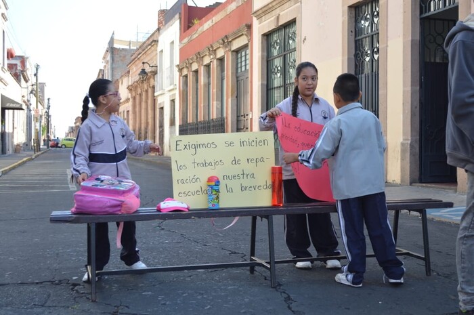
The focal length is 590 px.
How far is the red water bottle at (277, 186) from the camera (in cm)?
461.7
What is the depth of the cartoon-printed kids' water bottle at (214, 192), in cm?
439.1
